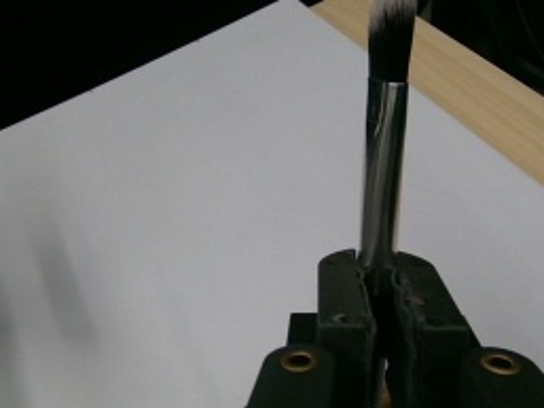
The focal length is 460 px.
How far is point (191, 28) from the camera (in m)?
0.552
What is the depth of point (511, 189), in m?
0.348
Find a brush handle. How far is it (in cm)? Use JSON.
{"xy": [386, 96], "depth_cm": 8.1}
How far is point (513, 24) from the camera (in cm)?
122.2
